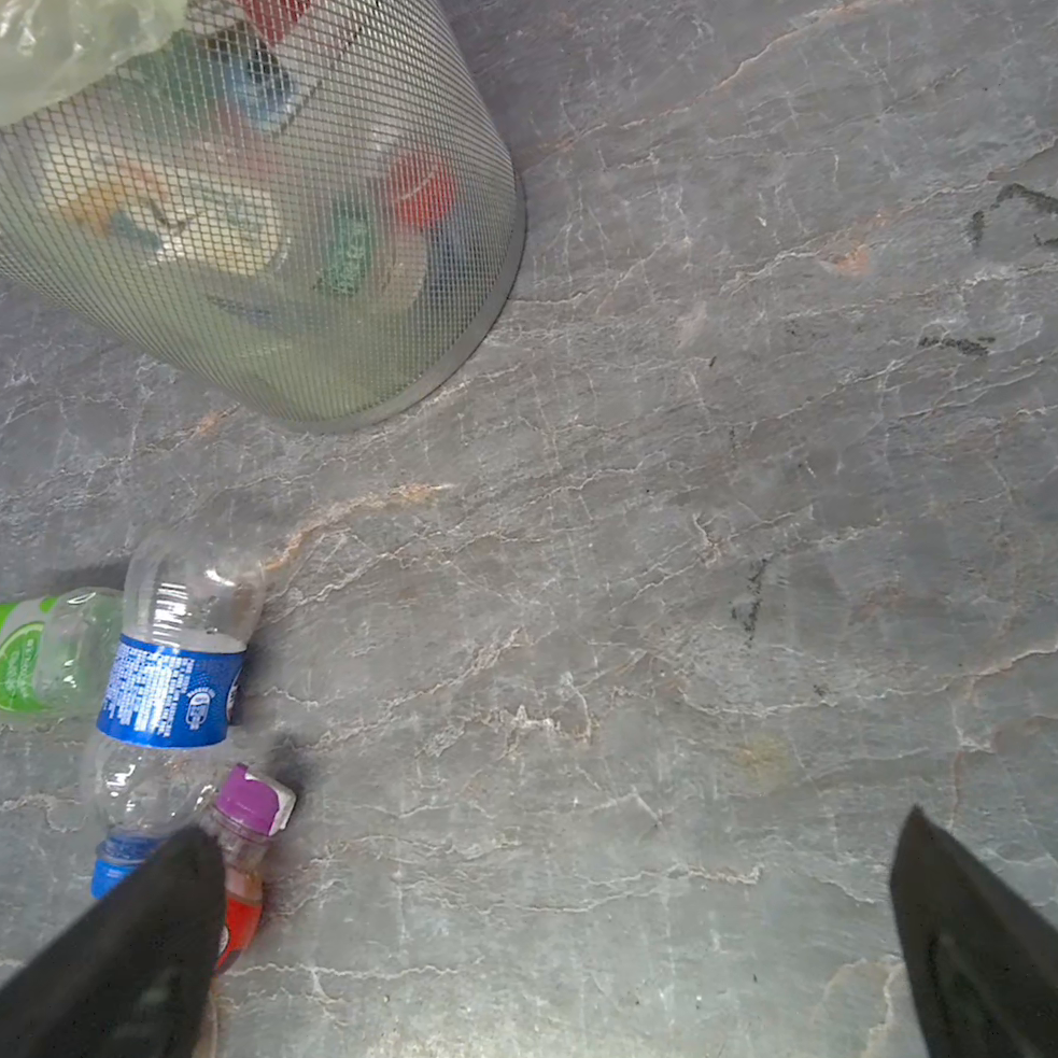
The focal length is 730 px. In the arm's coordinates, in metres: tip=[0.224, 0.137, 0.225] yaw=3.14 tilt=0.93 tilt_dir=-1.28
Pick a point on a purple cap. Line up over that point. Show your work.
Purple cap: at (255, 803)
Going straight down, the gripper lands at: (751, 816)
Offset right in the picture ≈ -0.213 m
Offset up in the picture ≈ 0.005 m
Picture right, in the arm's axes = (cos(yaw), sin(yaw)) = (cos(3.14), sin(3.14)) = (-1.000, 0.002)
Picture up, in the arm's axes = (-sin(yaw), cos(yaw)) = (-0.002, -1.000)
Move = offset right · picture right + offset up · picture up = -0.213 · (-1.000, 0.002) + 0.005 · (-0.002, -1.000) = (0.213, -0.005) m
New position = tip + move = (0.224, 0.137) + (0.213, -0.005) = (0.437, 0.132) m
Distance to move = √(0.213² + (-0.005)²) = 0.213 m
Lined up before moving (within 0.02 m)? 0.213 ≥ 0.02, so no
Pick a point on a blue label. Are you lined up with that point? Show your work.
Blue label: at (169, 704)
Going straight down, the gripper lands at: (751, 816)
Offset right in the picture ≈ -0.250 m
Offset up in the picture ≈ 0.044 m
Picture right, in the arm's axes = (cos(yaw), sin(yaw)) = (cos(3.14), sin(3.14)) = (-1.000, 0.002)
Picture up, in the arm's axes = (-sin(yaw), cos(yaw)) = (-0.002, -1.000)
Move = offset right · picture right + offset up · picture up = -0.250 · (-1.000, 0.002) + 0.044 · (-0.002, -1.000) = (0.250, -0.044) m
New position = tip + move = (0.224, 0.137) + (0.250, -0.044) = (0.474, 0.093) m
Distance to move = √(0.250² + (-0.044)²) = 0.254 m
Lined up (within 0.02 m)? 0.254 ≥ 0.02, so no
